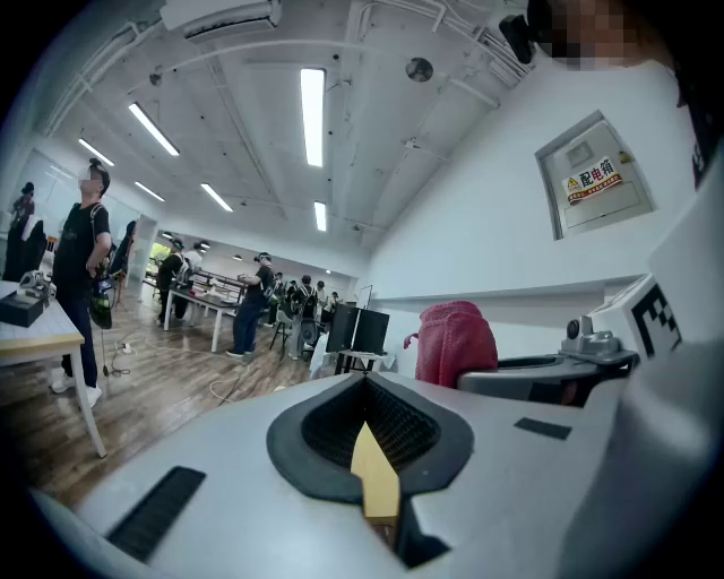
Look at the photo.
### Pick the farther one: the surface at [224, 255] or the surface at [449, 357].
The surface at [224, 255] is the farther one.

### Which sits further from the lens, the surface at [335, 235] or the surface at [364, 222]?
The surface at [335, 235] is the more distant one.

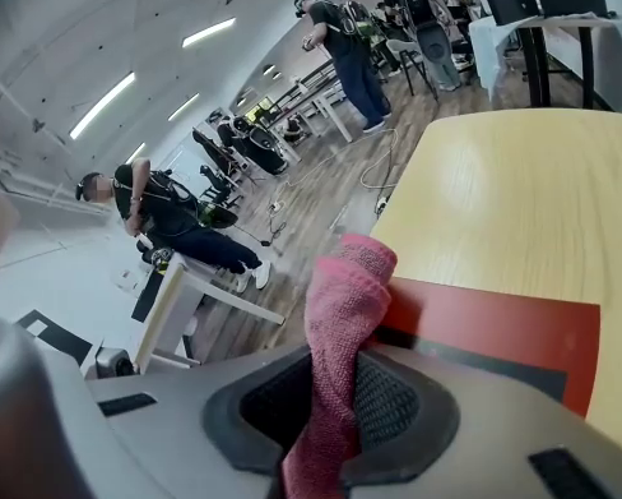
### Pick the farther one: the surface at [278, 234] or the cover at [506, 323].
The surface at [278, 234] is the farther one.

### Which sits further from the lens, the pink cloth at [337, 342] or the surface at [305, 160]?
The surface at [305, 160] is the more distant one.

